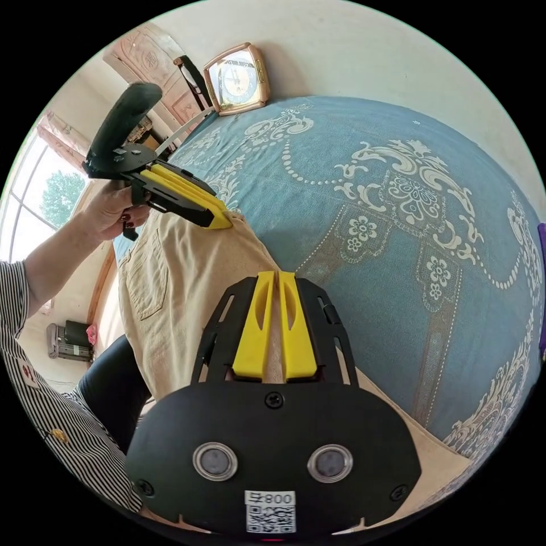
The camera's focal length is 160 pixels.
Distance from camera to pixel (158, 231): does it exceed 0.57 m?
no
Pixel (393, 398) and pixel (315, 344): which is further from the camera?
Of pixel (393, 398) and pixel (315, 344), the one with the larger depth is pixel (393, 398).
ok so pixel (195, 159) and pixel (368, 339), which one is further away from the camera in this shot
From the camera's viewpoint, the farther of pixel (195, 159) and pixel (368, 339) is pixel (195, 159).
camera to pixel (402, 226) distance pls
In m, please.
The estimated depth of pixel (402, 226) from the camera is 0.157 m.
